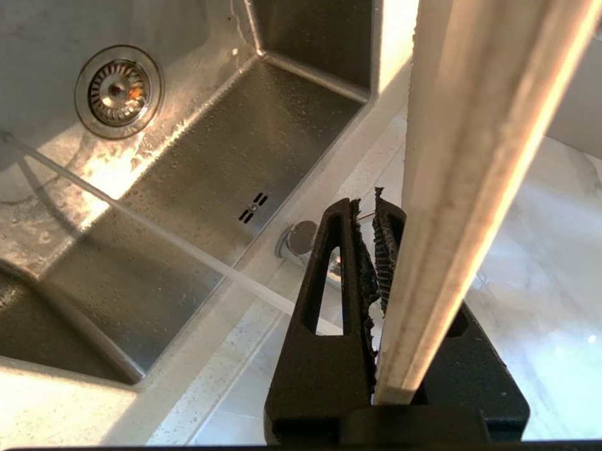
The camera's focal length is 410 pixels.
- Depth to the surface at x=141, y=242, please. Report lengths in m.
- roughly 0.538 meters
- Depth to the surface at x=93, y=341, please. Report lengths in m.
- roughly 0.475 meters
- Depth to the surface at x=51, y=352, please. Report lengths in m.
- roughly 0.397 meters
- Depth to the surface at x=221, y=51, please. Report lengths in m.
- roughly 0.594 meters
